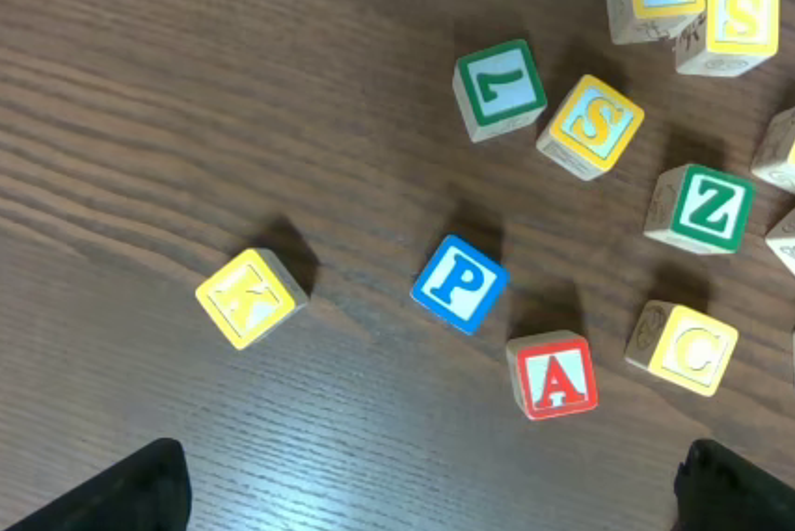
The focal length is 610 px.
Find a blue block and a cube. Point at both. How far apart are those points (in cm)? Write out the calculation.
Blue block: pixel (458, 287), depth ≈ 24.2 cm
Cube: pixel (704, 196), depth ≈ 24.5 cm
Offset in the image plane ≈ 10.7 cm
Depth offset = 24.5 − 24.2 = 0.3 cm
Total distance = √(offset in the image plane² + depth offset²) = √(10.7² + 0.3²) = 10.7 cm
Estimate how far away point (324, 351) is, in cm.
27.1
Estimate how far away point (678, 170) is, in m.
0.256
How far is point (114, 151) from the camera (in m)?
0.270
